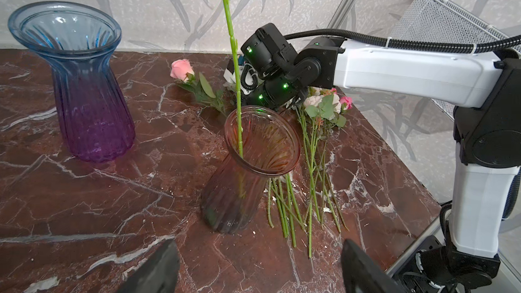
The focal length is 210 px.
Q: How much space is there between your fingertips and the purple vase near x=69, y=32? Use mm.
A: 351 millimeters
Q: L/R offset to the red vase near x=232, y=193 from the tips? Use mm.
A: 36 millimeters left
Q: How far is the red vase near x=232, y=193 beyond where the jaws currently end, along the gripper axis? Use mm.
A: 174 millimeters
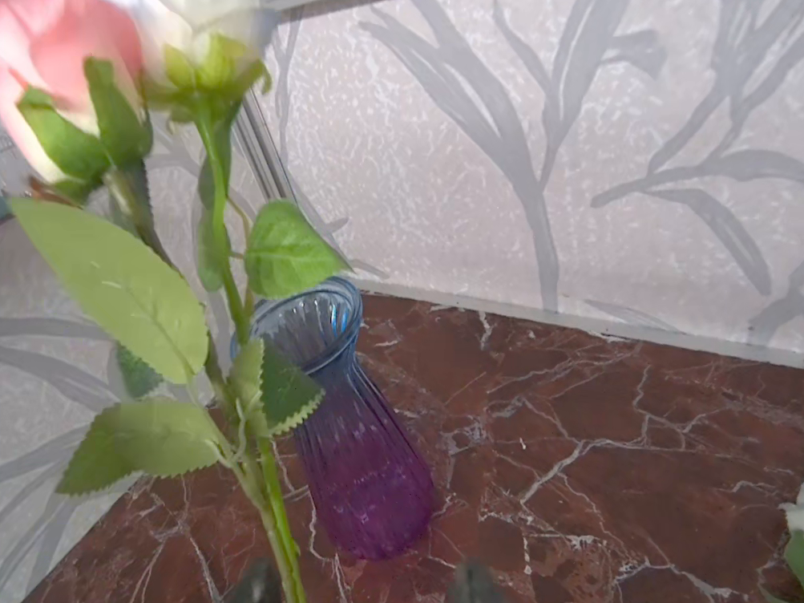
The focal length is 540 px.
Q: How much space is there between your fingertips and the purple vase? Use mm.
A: 345 millimeters
